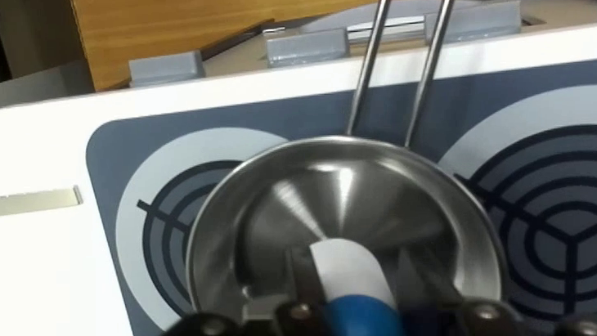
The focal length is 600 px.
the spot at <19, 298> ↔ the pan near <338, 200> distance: 18.2 centimeters.
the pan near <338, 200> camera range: 22.1 centimeters.
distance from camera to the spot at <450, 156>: 23.0 centimeters.
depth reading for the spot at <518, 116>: 22.0 centimeters.
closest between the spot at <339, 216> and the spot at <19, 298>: The spot at <339, 216>.
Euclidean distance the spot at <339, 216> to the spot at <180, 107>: 7.7 centimeters.
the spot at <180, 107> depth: 23.9 centimeters.
